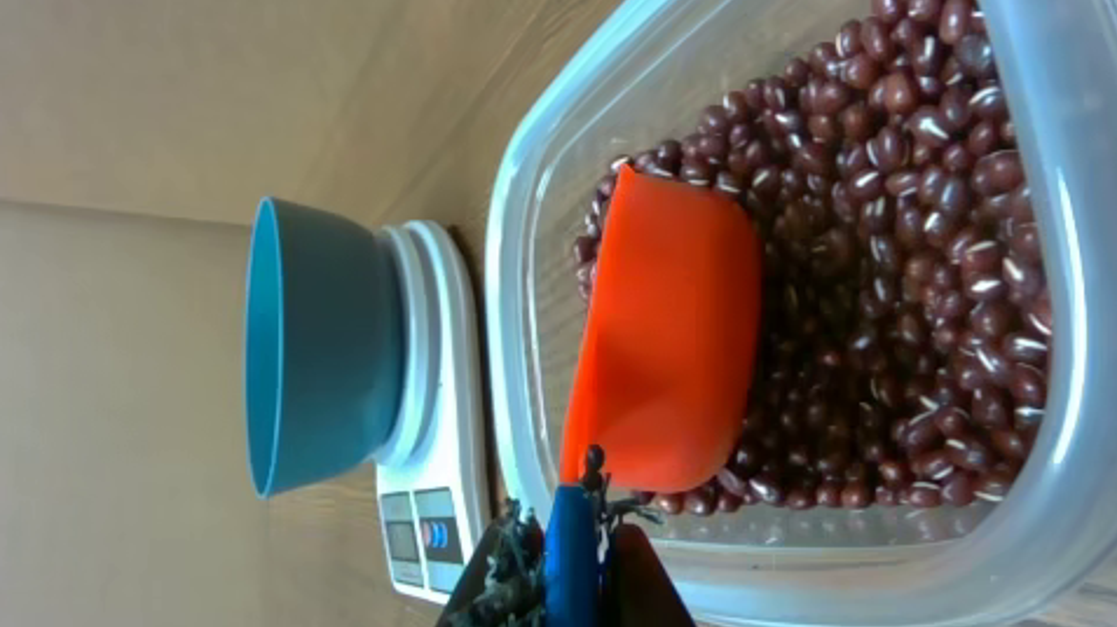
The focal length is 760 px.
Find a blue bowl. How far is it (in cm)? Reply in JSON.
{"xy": [324, 324], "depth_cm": 36.5}
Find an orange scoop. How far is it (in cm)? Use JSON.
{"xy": [682, 394], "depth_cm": 13.2}
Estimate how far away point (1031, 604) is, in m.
0.086
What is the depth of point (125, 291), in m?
1.076
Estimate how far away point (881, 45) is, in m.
0.136
